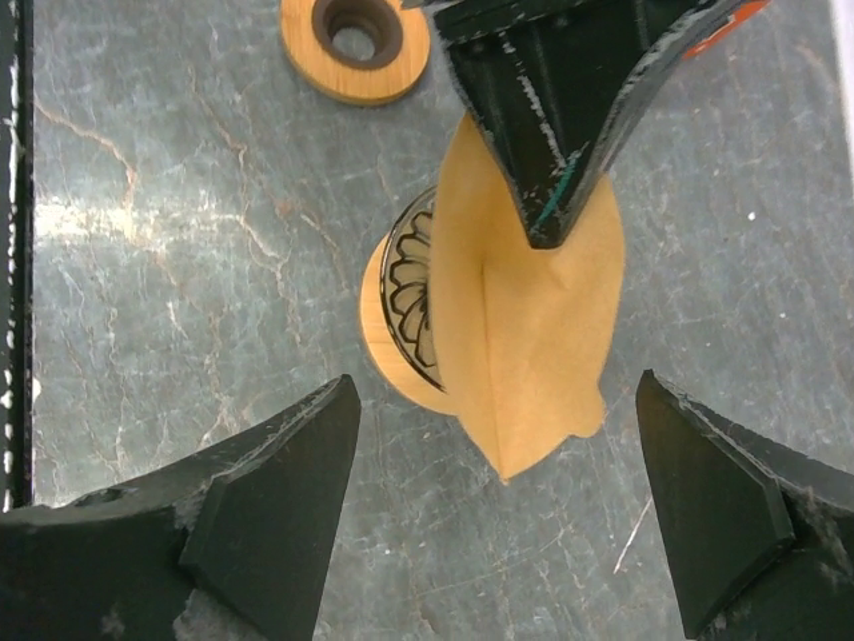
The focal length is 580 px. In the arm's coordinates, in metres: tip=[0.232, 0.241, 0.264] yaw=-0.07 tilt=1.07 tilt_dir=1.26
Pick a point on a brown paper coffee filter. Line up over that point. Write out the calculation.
Brown paper coffee filter: pixel (523, 301)
Going straight down, the gripper lands at: (447, 389)
Offset right in the picture: about 0.035 m
Offset up in the picture: about 0.034 m
Picture right, in the arm's axes = (cos(yaw), sin(yaw)) = (cos(-0.07), sin(-0.07)) = (0.998, -0.070)
Picture up, in the arm's axes = (-sin(yaw), cos(yaw)) = (0.070, 0.998)
Move = offset right * picture right + offset up * picture up = 0.035 * (0.998, -0.070) + 0.034 * (0.070, 0.998) = (0.037, 0.031) m
New position = tip + move = (0.232, 0.241) + (0.037, 0.031) = (0.269, 0.272) m
Length of the move = sqrt(0.037^2 + 0.031^2) = 0.048 m
Lined up before moving (within 0.02 m)? 0.048 >= 0.02, so no
